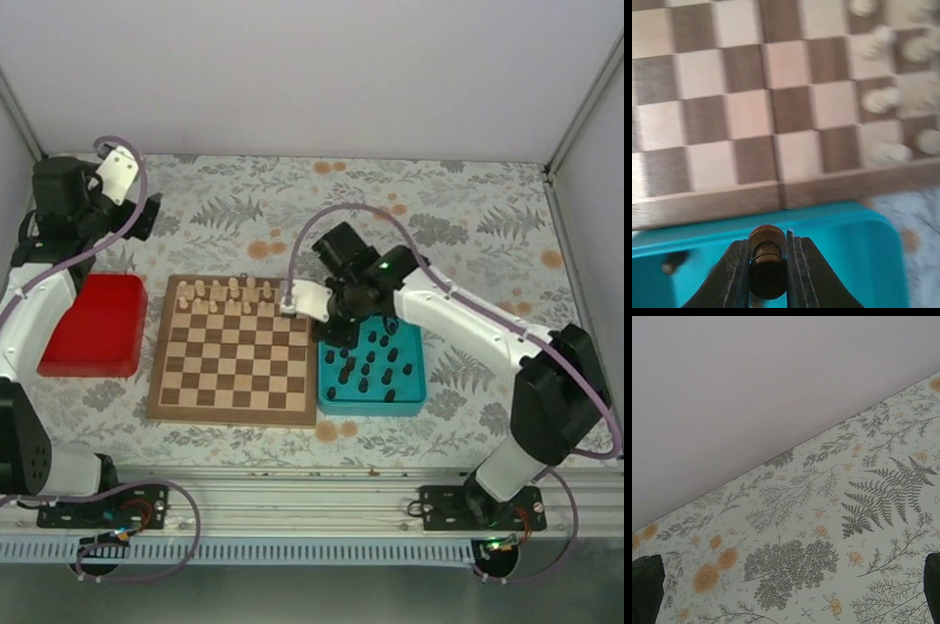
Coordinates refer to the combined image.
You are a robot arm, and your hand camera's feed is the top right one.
Give me the range from the camera to the teal tray at [853, 251].
=> 22.1 centimetres
What's the depth of the spot at [684, 90] in this frame?
=> 17.9 centimetres
I want to know how far the spot at [909, 142] is from the camera.
=> 20.1 centimetres
Guess how far the spot at [745, 68] is from the lens.
=> 18.4 centimetres
Depth to the spot at [868, 237], please.
=> 22.0 centimetres
Range to the spot at [650, 84]?
=> 17.6 centimetres
Kindly provide the distance between the spot at [745, 68] and the teal tray at [853, 251].
=> 16.1 centimetres
